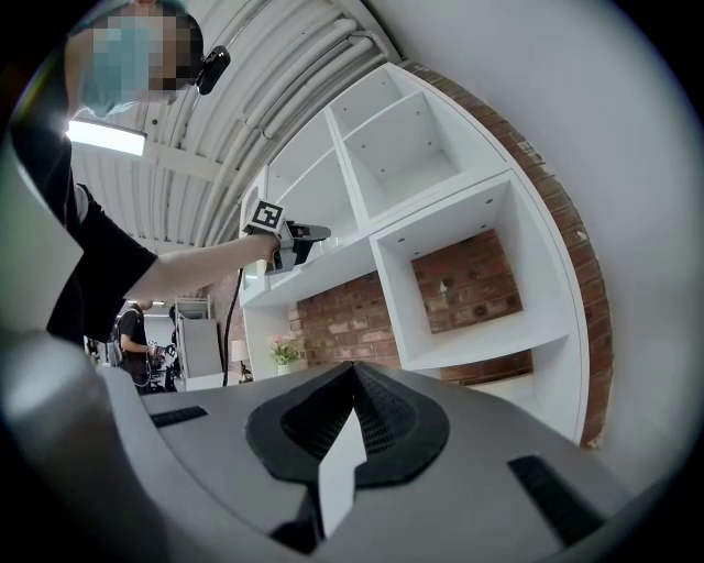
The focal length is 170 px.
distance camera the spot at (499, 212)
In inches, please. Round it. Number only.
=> 11
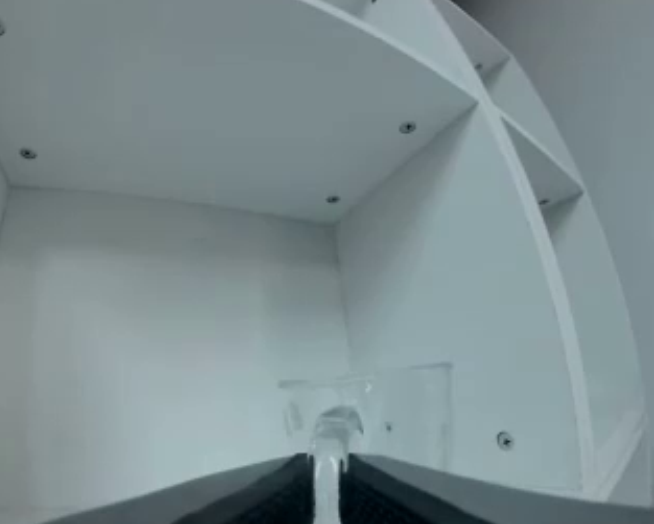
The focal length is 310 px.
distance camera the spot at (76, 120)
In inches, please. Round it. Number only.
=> 8
